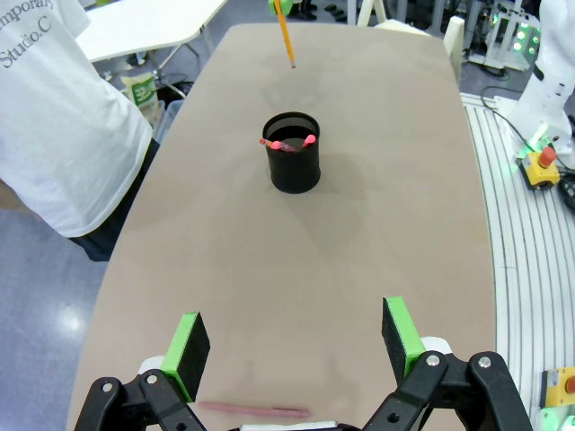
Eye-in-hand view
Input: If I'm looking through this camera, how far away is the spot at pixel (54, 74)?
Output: 45.0 cm
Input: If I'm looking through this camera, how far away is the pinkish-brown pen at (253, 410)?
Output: 36.3 cm
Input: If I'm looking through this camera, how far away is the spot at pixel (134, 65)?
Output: 242.6 cm
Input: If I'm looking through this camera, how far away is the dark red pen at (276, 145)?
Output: 42.3 cm
